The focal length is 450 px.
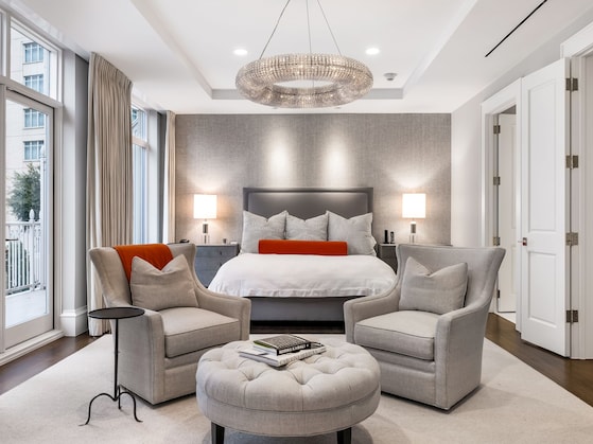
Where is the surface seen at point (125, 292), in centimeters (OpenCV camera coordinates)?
(-109, 46, 290)

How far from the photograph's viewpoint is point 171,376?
2.54 meters

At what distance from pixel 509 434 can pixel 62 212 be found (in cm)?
398

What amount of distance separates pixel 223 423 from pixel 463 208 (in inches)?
189

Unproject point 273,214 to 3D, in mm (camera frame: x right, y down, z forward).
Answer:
(-325, -104, 6277)

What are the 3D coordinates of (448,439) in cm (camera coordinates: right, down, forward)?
(73, 104, 213)

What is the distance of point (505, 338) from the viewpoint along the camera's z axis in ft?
13.2

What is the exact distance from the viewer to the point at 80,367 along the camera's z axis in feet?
10.6

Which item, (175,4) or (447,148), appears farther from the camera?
(447,148)

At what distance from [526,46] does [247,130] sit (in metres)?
3.74

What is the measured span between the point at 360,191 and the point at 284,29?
9.25ft

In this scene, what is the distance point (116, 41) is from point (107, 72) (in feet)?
1.89

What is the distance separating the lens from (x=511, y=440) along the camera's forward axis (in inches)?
83.2

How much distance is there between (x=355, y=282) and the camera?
417cm

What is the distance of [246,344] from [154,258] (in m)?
1.20

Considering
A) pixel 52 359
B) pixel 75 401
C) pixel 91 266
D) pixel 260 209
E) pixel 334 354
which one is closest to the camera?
pixel 334 354

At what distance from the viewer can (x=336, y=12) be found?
365 cm

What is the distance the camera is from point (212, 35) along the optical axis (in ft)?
13.5

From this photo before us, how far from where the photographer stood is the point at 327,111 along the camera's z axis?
20.6 feet

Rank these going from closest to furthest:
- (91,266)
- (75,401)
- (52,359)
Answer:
1. (75,401)
2. (52,359)
3. (91,266)

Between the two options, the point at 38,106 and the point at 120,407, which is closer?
the point at 120,407

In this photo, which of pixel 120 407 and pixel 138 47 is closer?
pixel 120 407

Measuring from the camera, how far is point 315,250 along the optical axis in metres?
5.27
